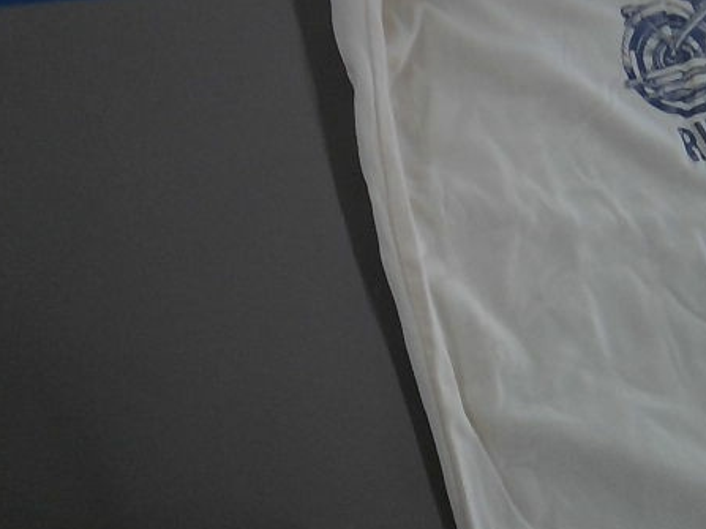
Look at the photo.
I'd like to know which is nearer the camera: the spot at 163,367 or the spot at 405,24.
spot at 163,367

